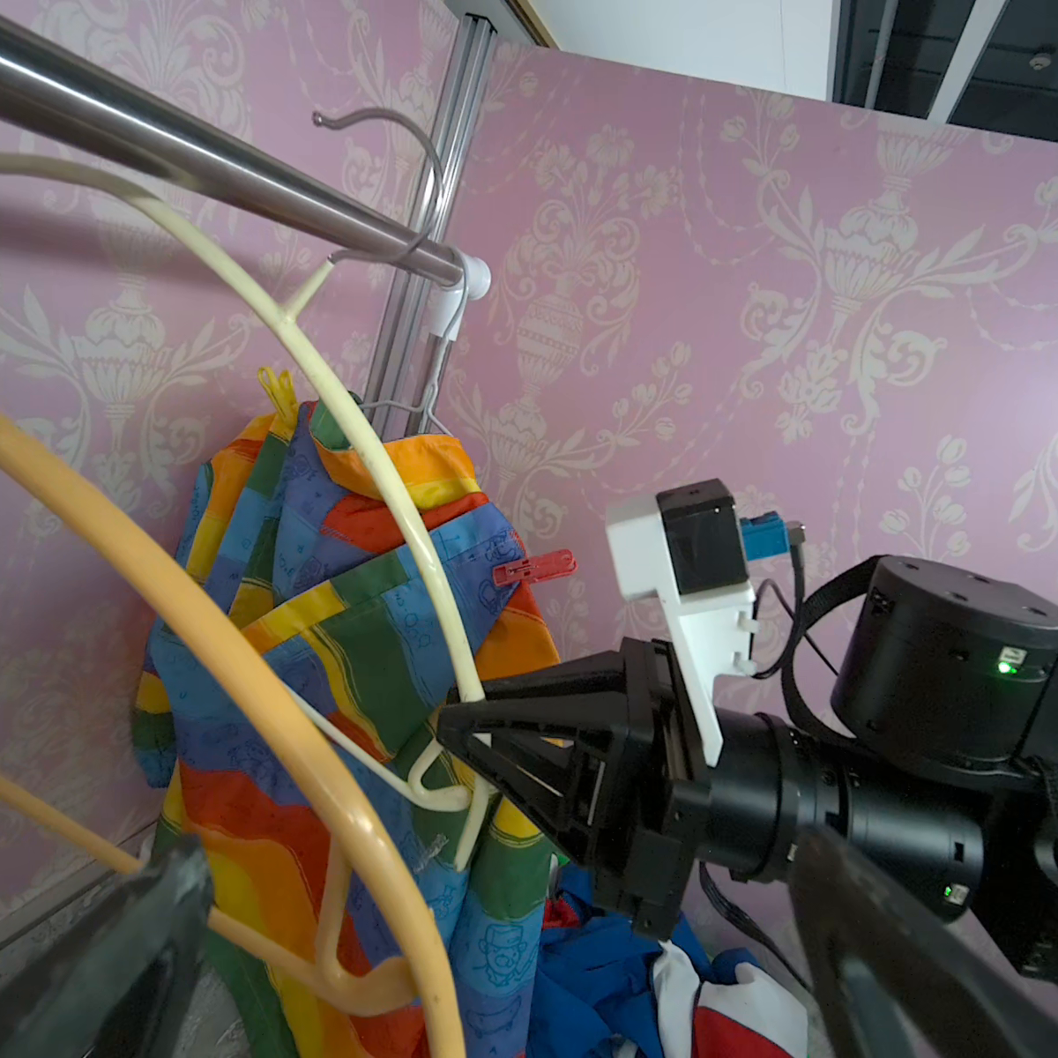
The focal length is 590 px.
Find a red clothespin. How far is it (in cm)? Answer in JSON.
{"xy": [532, 567], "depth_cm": 39.1}
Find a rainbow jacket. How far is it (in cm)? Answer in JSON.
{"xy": [359, 659], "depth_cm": 42.9}
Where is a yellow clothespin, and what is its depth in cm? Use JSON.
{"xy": [278, 391], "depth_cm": 51.5}
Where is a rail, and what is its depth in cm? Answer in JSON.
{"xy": [140, 132], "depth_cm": 17.7}
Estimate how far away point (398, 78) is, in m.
0.62
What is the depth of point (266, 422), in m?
0.53
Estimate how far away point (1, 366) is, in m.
0.42
